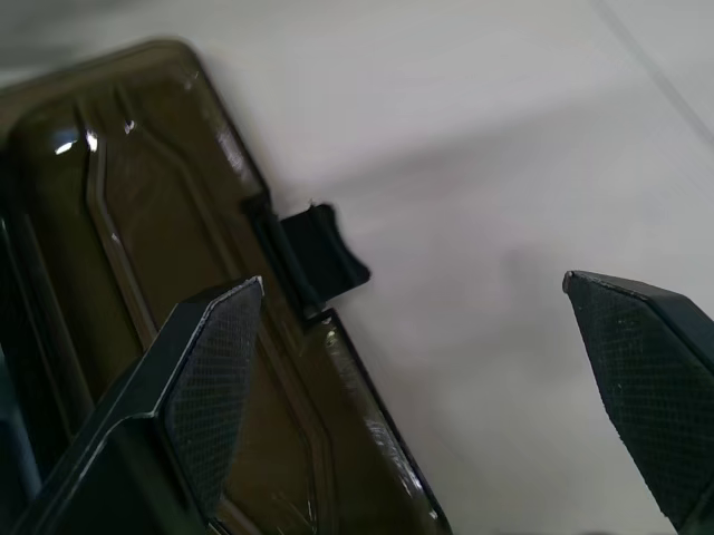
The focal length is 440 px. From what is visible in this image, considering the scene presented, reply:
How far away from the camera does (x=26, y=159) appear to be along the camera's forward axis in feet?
0.55

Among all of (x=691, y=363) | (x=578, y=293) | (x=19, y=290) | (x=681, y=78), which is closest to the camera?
(x=691, y=363)

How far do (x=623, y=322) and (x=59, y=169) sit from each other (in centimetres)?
19.0

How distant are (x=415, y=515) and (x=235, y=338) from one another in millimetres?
83

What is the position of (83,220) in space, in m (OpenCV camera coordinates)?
(-0.098, -0.017, 0.160)

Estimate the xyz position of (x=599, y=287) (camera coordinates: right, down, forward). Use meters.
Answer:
(0.051, 0.004, 0.089)

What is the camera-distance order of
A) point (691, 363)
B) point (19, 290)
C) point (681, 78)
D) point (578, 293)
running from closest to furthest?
point (691, 363) < point (578, 293) < point (19, 290) < point (681, 78)

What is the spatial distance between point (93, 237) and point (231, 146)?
6.1 cm

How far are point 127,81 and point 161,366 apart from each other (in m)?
0.16

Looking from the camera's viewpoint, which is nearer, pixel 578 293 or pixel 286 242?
pixel 578 293

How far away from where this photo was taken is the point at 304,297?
152mm

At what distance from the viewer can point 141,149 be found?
0.563 feet

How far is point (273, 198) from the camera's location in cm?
17.0

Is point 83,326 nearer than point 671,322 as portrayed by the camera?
No

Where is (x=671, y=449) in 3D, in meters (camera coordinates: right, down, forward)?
(0.050, 0.028, 0.067)

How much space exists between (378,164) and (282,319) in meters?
0.08

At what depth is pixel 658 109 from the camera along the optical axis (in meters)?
0.21

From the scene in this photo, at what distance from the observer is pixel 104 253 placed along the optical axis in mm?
155

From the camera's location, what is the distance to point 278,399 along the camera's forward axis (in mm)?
139

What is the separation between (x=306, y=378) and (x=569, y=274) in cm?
8.3

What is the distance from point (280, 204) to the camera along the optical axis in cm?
16.9

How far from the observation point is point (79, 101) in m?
0.18

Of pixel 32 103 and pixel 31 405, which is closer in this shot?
pixel 31 405
